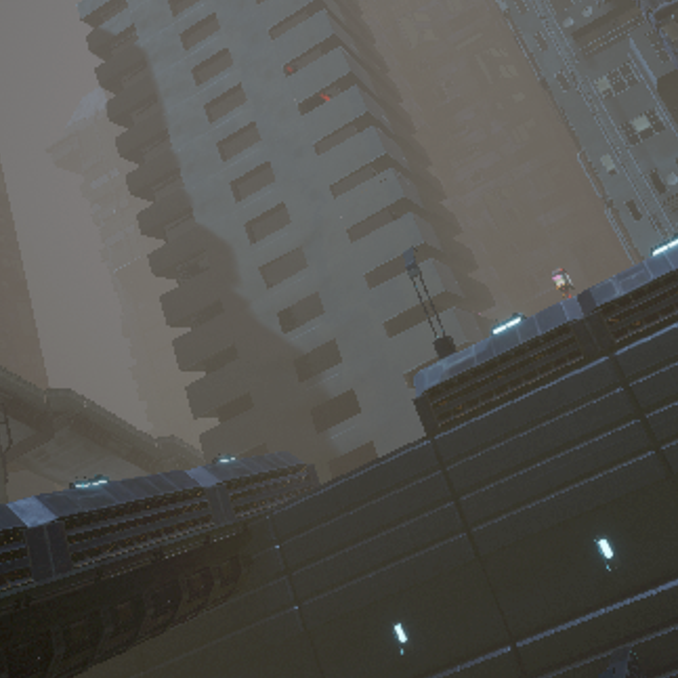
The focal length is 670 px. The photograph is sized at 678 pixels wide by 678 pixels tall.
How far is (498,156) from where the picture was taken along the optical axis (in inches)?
2678

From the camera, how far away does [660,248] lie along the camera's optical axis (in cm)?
1979

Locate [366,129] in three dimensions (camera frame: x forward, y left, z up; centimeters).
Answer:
(3878, -173, 1251)

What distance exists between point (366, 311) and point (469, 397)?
58.0 ft

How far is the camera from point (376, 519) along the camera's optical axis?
21696 millimetres

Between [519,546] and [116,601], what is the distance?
10.6 meters

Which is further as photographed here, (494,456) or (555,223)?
(555,223)

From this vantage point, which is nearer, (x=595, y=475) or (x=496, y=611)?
(x=595, y=475)

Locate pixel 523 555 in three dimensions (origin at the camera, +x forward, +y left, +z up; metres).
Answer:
(19.75, -5.44, -6.09)

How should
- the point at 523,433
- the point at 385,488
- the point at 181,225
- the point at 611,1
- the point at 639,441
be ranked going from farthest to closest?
the point at 181,225
the point at 611,1
the point at 385,488
the point at 523,433
the point at 639,441

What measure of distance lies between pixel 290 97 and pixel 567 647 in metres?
33.7

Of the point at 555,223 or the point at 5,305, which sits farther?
the point at 5,305

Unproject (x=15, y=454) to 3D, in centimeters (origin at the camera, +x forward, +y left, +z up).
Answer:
(3698, 1496, -509)

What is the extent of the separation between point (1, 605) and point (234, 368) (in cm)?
2526

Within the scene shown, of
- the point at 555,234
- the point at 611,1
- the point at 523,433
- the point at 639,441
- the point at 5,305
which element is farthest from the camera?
the point at 5,305

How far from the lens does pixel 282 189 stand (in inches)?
1618

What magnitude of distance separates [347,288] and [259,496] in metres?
16.9

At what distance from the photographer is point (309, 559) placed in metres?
22.7

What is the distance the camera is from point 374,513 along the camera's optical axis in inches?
856

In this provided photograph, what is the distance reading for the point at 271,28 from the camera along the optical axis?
42.6 m

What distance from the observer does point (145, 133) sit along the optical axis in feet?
152

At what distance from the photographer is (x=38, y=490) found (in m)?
48.6

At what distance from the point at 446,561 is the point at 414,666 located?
10.3ft
